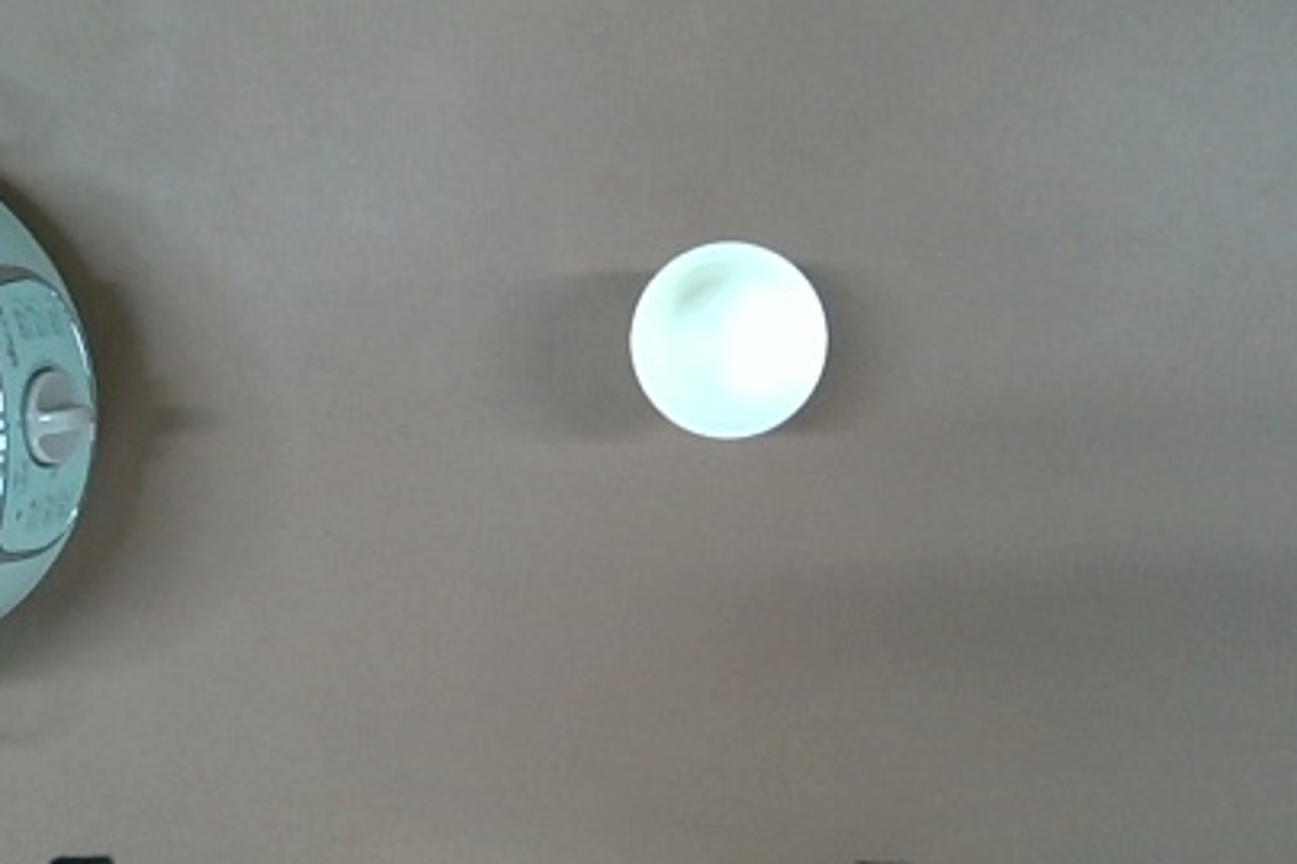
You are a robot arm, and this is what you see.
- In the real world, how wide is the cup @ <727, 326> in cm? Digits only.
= 7.9
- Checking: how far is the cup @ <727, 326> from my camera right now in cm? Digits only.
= 52.3
